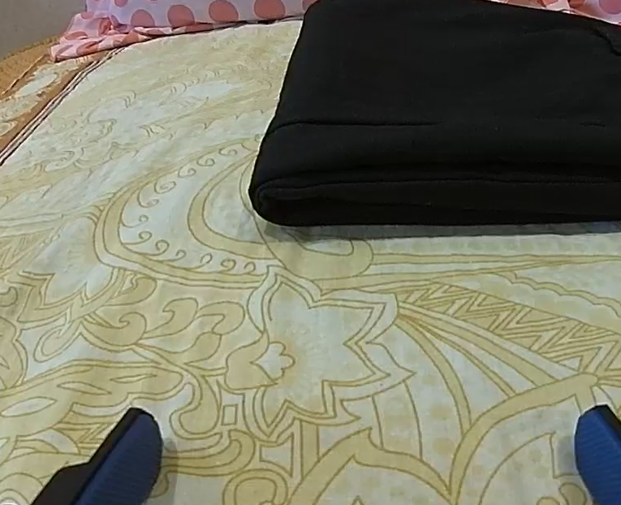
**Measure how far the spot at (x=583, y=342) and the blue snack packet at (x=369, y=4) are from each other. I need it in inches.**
No blue snack packet in view, so I can't say.

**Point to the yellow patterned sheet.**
(x=372, y=365)

